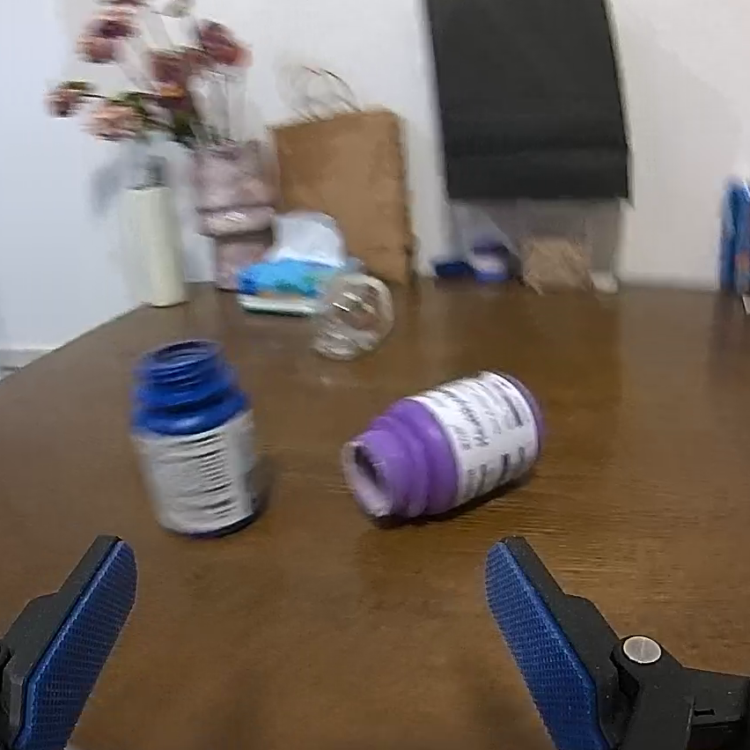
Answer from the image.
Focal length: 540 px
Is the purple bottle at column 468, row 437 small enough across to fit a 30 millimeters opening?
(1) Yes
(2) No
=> 2
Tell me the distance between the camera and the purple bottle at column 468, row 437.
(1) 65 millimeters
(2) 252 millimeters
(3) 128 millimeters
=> 2
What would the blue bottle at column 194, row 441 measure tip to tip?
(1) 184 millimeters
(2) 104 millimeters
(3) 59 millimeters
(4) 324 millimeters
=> 2
